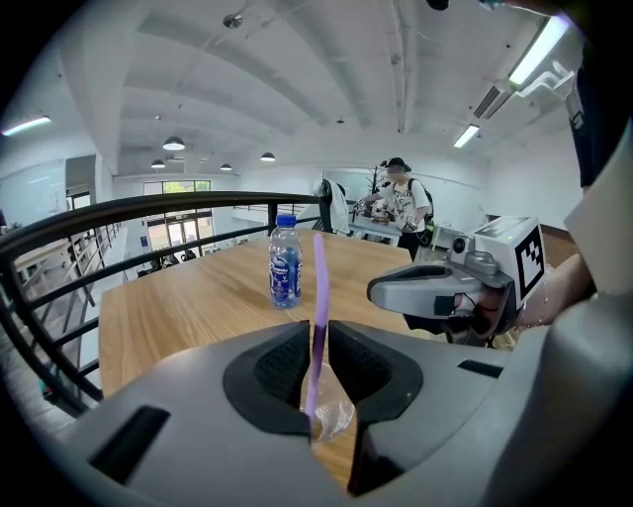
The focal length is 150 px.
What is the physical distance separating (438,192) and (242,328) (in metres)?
5.48

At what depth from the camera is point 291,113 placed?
12.177ft

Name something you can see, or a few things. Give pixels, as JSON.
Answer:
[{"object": "purple straw", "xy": [318, 288]}, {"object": "clear plastic cup", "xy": [333, 414]}]

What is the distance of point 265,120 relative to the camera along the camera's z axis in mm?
3933

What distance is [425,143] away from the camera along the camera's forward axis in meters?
3.42

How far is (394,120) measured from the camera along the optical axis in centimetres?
327.5

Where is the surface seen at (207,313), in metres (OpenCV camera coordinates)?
(-0.255, 0.145, 0.287)

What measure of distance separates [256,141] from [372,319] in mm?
7337

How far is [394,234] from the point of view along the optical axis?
1.58 m

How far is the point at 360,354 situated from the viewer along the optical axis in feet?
0.23

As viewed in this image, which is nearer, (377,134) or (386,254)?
(386,254)

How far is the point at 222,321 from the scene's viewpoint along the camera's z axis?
0.28m

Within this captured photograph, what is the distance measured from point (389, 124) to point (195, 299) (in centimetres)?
578.4

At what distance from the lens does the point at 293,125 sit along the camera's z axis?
14.480 ft

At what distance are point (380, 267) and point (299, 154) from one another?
19.911 feet

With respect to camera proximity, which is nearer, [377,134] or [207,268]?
[207,268]

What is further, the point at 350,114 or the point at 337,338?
the point at 350,114

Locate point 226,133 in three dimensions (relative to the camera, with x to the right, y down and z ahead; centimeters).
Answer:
(-336.6, -435.7, 417.0)
